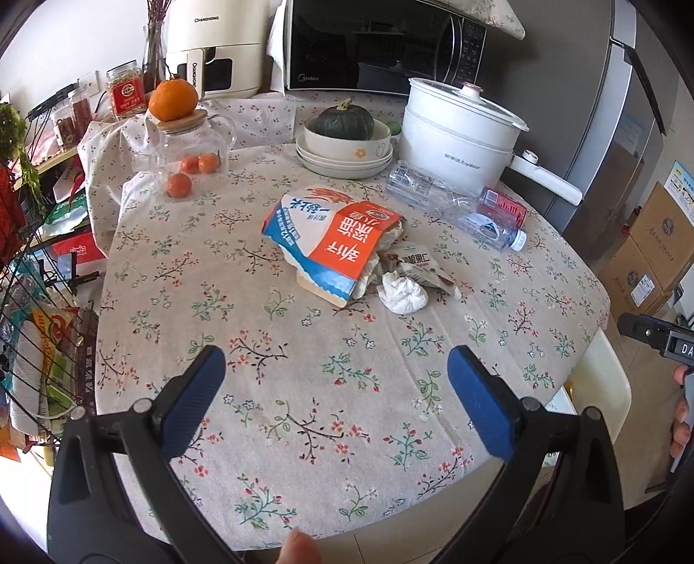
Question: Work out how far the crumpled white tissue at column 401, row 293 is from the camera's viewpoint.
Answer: Approximately 9.9in.

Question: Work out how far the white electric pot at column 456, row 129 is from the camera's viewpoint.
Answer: Approximately 13.6in.

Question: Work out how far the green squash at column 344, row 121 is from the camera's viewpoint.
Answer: Approximately 14.8in.

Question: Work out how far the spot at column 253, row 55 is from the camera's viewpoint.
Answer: Approximately 16.5in.

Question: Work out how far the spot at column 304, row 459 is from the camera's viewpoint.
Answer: Approximately 6.7in.

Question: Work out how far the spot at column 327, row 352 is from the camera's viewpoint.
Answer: Approximately 9.2in.

